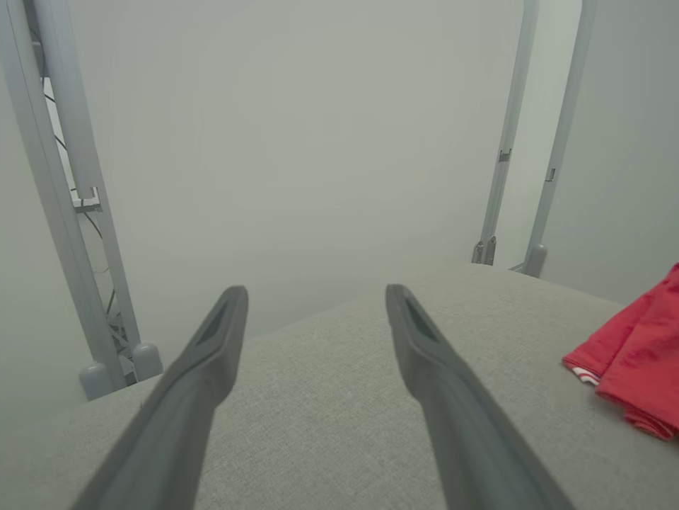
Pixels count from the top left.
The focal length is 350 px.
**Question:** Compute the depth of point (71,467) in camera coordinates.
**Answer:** 21.9 centimetres

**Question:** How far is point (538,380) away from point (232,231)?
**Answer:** 48.4 centimetres

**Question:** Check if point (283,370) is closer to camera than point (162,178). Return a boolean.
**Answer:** True

